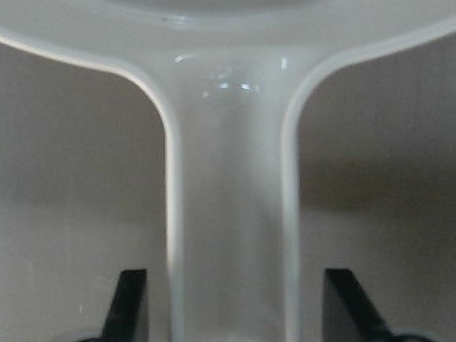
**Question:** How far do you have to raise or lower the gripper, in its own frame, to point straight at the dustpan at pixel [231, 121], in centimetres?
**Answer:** 5cm up

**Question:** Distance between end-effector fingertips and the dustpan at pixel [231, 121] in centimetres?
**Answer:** 5cm

